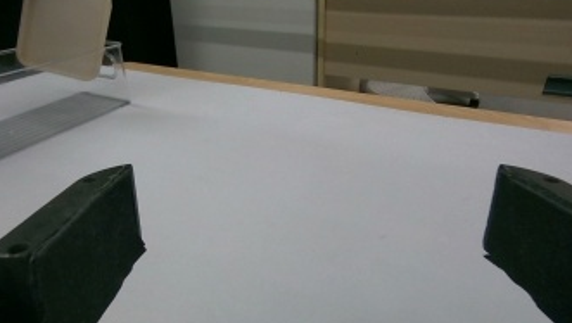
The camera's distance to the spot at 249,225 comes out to 25.4 centimetres.
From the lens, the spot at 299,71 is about 159.7 centimetres away.
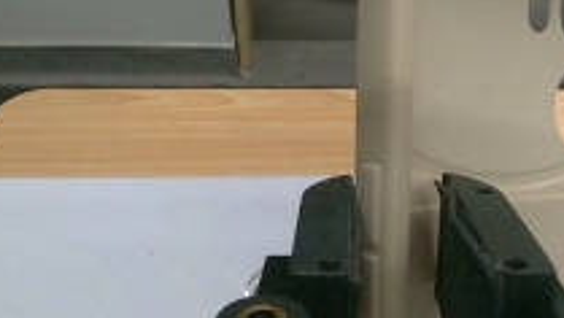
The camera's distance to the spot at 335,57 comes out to 149.2 centimetres.
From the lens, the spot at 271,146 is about 31.7 centimetres away.
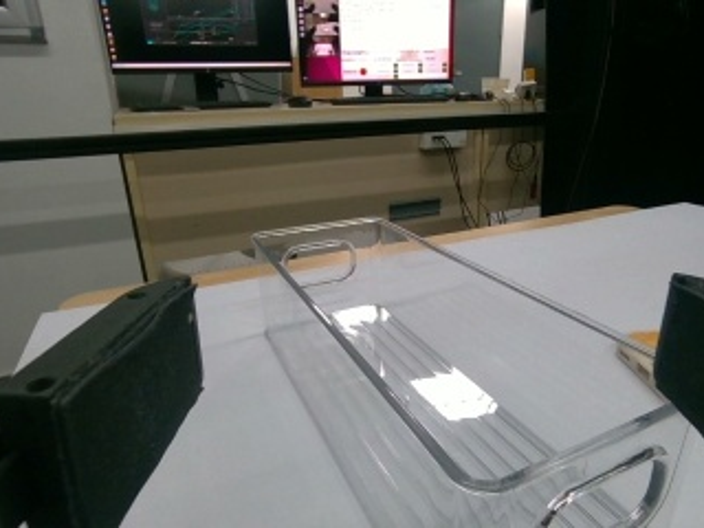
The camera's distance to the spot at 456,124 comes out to 129.9 centimetres.
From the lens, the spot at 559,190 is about 157.6 centimetres away.
